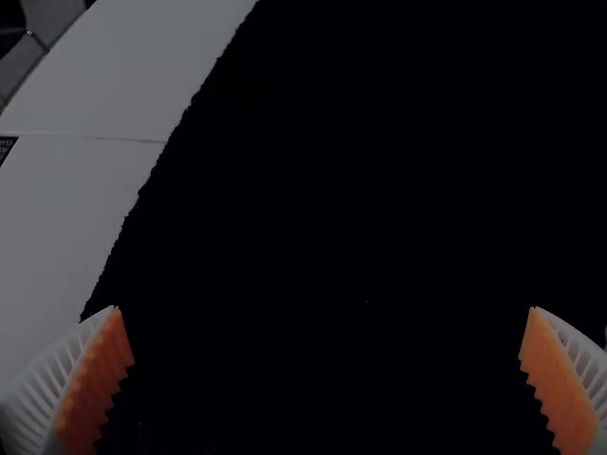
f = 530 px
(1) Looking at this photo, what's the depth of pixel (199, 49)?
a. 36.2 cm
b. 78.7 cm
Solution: a
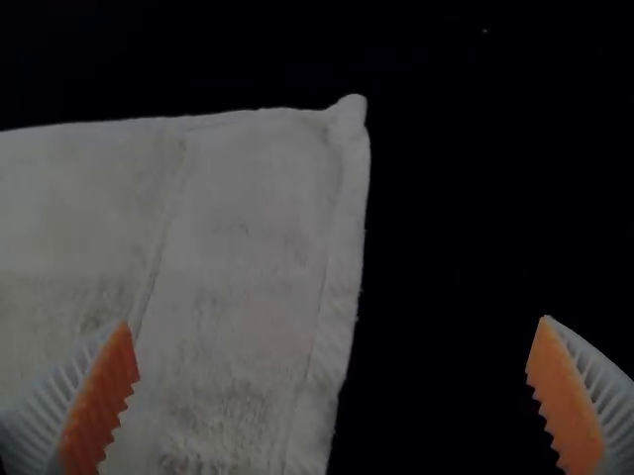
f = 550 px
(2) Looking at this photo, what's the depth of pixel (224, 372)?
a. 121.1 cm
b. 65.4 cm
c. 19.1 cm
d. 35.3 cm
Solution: c
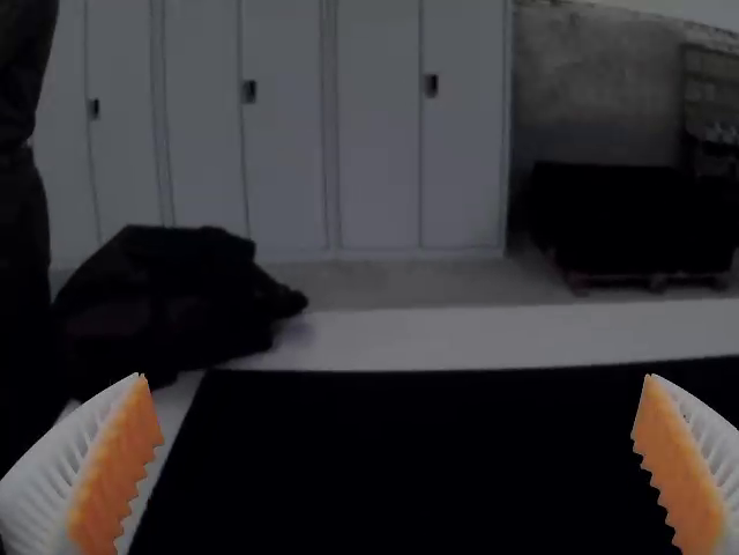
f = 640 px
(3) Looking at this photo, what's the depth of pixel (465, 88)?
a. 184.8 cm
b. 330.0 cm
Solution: b
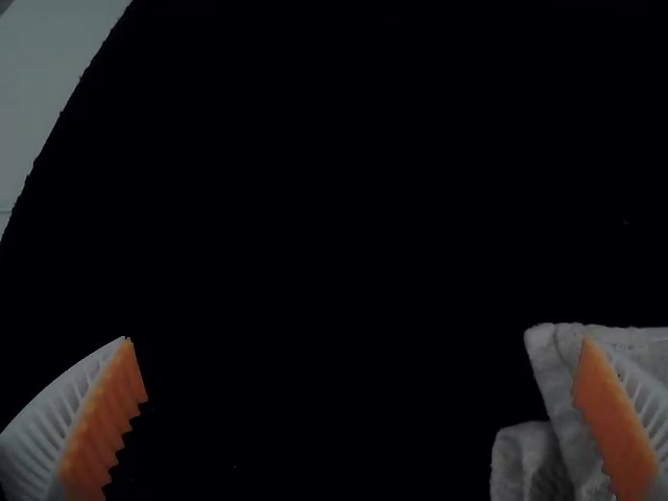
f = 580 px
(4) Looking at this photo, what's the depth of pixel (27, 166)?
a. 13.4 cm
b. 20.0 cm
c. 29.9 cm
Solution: c
